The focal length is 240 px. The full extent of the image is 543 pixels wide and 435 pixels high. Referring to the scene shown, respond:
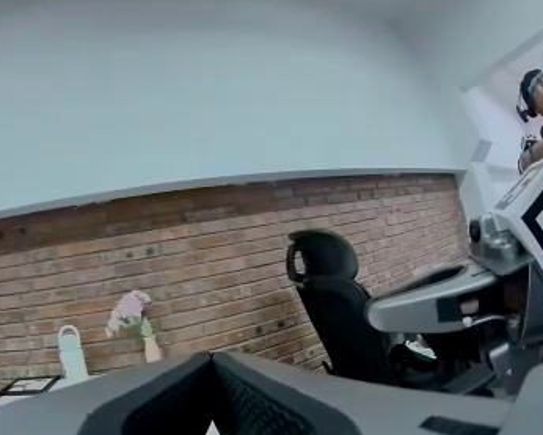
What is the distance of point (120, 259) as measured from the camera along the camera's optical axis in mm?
773

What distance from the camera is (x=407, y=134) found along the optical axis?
61.02 inches

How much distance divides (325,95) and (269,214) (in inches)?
29.55

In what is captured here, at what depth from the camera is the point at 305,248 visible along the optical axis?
760mm

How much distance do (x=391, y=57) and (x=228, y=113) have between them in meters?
1.723

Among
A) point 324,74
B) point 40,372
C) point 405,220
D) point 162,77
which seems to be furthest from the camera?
point 405,220

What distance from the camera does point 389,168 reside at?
1.365 m

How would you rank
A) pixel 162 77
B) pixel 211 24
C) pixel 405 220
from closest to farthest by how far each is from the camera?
pixel 162 77 → pixel 211 24 → pixel 405 220

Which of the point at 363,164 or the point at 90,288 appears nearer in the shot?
the point at 90,288

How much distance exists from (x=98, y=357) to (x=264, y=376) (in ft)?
3.156

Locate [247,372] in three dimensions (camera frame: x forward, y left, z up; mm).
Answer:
(87, 8, -65)

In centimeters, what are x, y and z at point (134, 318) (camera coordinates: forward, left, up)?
(65.7, 44.8, -34.0)

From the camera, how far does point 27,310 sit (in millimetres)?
554

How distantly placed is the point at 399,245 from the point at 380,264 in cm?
22.4

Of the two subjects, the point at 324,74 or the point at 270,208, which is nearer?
the point at 270,208

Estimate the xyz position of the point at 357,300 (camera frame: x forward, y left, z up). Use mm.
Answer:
(534, -203, -187)

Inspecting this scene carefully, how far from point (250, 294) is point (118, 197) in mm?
668

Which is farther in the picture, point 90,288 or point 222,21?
point 222,21

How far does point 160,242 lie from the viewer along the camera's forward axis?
0.860m

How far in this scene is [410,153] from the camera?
1509 millimetres

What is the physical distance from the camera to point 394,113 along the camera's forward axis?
1.543 meters

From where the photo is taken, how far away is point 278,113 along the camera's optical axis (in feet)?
3.568

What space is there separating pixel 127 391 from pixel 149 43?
4.357 ft
